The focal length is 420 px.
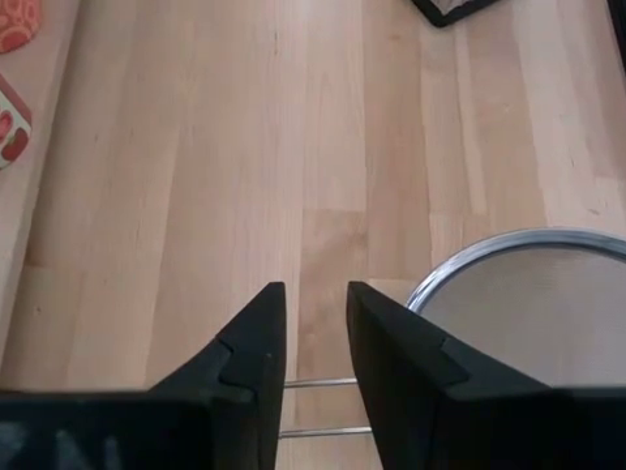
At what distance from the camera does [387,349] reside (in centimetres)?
7.7

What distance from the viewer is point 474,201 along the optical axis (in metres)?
0.326

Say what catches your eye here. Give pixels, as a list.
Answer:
- wire strainer (564, 299)

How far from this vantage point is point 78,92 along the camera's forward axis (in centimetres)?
29.8

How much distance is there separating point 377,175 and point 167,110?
164 millimetres

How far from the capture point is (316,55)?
0.344m

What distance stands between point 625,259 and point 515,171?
122 millimetres

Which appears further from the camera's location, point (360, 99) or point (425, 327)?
point (360, 99)

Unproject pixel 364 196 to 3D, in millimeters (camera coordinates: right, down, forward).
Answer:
(37, -28, 312)

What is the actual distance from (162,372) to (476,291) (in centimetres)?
19.5

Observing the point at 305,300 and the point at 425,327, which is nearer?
the point at 425,327

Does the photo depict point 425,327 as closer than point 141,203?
Yes

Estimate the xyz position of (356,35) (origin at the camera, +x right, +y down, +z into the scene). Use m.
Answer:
(0.036, -0.168, 0.358)

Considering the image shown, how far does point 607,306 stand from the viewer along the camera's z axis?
240 mm

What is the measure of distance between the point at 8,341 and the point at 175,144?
0.547 ft

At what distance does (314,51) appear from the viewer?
34.6cm

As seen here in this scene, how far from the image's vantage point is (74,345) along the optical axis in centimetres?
24.7

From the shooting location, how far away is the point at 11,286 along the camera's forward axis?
0.215 metres
